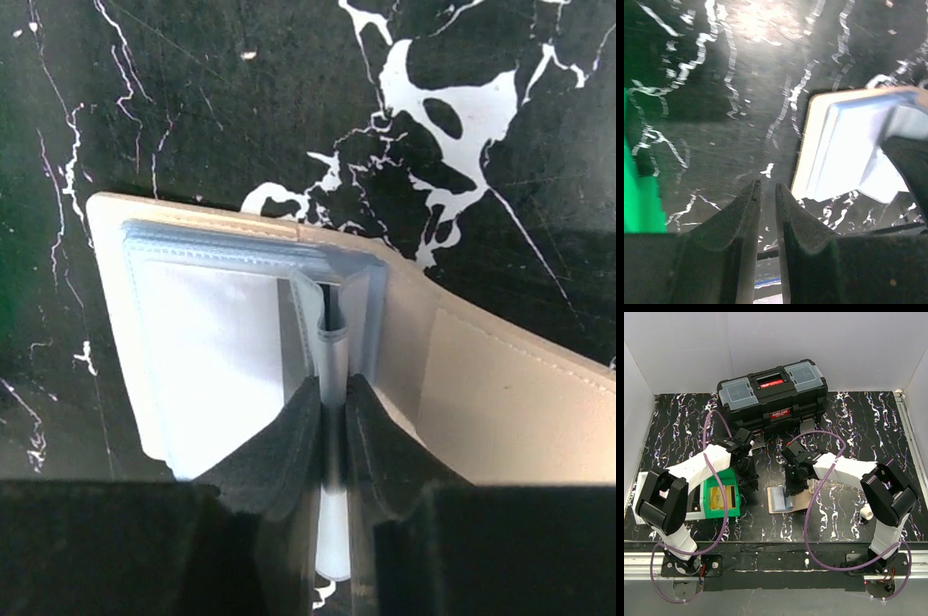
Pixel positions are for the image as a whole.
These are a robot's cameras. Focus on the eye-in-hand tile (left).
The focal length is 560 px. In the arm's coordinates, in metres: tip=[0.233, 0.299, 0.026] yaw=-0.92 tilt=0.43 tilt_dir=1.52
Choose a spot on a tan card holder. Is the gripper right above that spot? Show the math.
Tan card holder: pixel (551, 398)
Spot straight below the gripper: (345, 360)
Error right in the image ≈ 0.054 m
Error up in the image ≈ 0.009 m (measured in the arm's xy plane; from this camera angle, the point appears below the landing spot)
Image right, in the arm's axes = (cos(yaw), sin(yaw)) = (cos(-0.92), sin(-0.92)) = (0.606, -0.796)
Image up, in the arm's axes = (-sin(yaw), cos(yaw)) = (0.796, 0.606)
Move = error right × image right + error up × image up = 0.054 × (0.606, -0.796) + 0.009 × (0.796, 0.606) = (0.040, -0.038) m
Target = tip + move = (0.233, 0.299) + (0.040, -0.038) = (0.273, 0.261) m
Distance to move = √(0.040² + (-0.038)²) = 0.055 m
Lined up (within 0.02 m)? 0.055 ≥ 0.02, so no
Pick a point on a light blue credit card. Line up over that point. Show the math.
Light blue credit card: pixel (205, 346)
Spot straight below the gripper: (345, 360)
Error right in the image ≈ -0.037 m
Error up in the image ≈ 0.004 m
Image right, in the arm's axes = (cos(yaw), sin(yaw)) = (cos(-0.92), sin(-0.92)) = (0.606, -0.796)
Image up, in the arm's axes = (-sin(yaw), cos(yaw)) = (0.796, 0.606)
Move = error right × image right + error up × image up = -0.037 × (0.606, -0.796) + 0.004 × (0.796, 0.606) = (-0.019, 0.032) m
Target = tip + move = (0.233, 0.299) + (-0.019, 0.032) = (0.214, 0.331) m
Distance to move = √((-0.019)² + 0.032²) = 0.037 m
Lined up already (within 0.02 m)? 0.037 ≥ 0.02, so no
